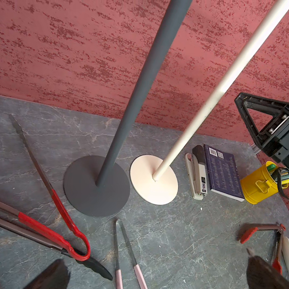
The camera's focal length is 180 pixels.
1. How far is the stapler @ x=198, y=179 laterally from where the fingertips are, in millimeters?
right 115
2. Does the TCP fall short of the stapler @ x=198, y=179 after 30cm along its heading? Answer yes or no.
yes
